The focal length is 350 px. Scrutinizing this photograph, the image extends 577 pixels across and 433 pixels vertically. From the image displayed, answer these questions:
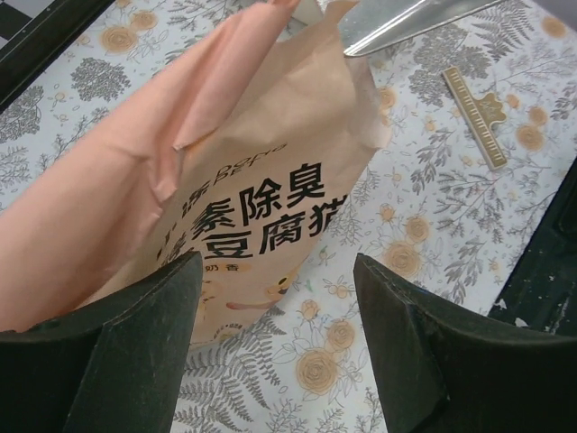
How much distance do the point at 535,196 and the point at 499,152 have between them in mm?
72

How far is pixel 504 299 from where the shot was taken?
15.35 inches

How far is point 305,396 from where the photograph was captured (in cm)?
32.7

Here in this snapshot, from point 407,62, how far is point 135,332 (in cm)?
49.3

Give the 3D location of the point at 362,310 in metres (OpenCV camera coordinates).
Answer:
(0.032, 0.036, 0.139)

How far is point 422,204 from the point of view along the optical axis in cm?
40.6

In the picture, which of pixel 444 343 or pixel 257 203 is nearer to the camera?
pixel 444 343

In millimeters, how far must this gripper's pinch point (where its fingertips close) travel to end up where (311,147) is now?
59

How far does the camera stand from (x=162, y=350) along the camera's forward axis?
0.338 ft

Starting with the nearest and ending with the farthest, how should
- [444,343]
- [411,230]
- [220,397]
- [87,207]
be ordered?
[444,343] → [87,207] → [220,397] → [411,230]

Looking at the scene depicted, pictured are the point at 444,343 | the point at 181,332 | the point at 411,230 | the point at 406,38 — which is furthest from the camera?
the point at 411,230

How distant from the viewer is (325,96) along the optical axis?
15.4 cm

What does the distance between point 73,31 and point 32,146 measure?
14.7cm

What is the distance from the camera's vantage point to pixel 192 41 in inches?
16.75

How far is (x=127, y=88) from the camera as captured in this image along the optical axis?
39.3cm

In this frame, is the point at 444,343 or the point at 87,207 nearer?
the point at 444,343

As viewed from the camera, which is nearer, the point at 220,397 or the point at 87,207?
the point at 87,207

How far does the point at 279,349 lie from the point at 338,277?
9.3 cm

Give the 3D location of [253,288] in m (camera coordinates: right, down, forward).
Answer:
(-0.019, 0.046, 0.241)

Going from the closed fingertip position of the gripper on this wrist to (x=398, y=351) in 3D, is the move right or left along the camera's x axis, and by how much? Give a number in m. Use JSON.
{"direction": "right", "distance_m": 0.034}

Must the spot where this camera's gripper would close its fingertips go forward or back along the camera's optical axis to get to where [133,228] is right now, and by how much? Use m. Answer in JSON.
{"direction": "back", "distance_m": 0.039}

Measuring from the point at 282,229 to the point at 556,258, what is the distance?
15.45 inches

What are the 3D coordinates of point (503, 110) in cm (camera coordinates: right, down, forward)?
(27.9, -13.7, 44.0)

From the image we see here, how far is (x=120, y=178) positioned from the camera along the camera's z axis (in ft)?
0.33

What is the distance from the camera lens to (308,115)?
15.4 cm

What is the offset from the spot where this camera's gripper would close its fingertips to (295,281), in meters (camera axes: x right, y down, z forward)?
(0.015, 0.044, 0.208)
